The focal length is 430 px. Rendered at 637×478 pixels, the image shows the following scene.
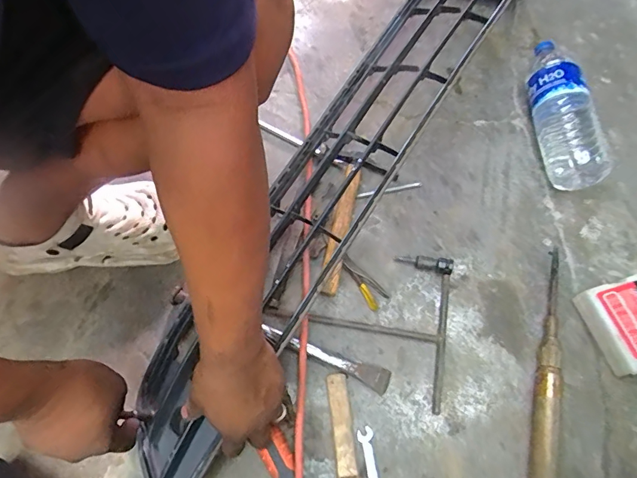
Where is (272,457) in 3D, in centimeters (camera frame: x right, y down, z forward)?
(-5.4, 25.3, 49.6)

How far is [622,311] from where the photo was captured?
21.88 inches

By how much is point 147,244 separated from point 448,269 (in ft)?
1.372

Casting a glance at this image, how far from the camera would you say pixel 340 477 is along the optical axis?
19.90 inches

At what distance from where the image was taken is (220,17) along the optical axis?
23.8cm

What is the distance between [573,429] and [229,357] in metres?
0.428

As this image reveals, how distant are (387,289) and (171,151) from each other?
395mm

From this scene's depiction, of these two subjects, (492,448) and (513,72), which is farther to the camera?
(513,72)

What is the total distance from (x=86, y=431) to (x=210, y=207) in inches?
10.56

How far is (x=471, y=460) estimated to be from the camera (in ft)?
1.706

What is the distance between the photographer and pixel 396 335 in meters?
0.579

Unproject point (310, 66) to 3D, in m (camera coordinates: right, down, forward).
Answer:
(-0.016, -0.311, 0.786)

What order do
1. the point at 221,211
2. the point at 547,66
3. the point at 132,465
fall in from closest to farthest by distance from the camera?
the point at 221,211 → the point at 132,465 → the point at 547,66

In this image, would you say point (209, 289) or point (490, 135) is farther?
point (490, 135)

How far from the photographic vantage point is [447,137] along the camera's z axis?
706 millimetres

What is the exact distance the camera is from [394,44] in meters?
0.720

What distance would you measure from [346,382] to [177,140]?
0.390m

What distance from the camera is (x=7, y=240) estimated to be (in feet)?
1.841

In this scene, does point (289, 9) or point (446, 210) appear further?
point (446, 210)

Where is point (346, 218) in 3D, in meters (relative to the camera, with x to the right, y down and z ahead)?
(0.039, -0.029, 0.622)

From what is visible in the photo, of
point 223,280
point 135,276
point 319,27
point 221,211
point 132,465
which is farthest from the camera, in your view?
point 319,27

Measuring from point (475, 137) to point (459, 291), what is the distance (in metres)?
0.264

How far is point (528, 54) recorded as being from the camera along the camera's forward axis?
0.754m
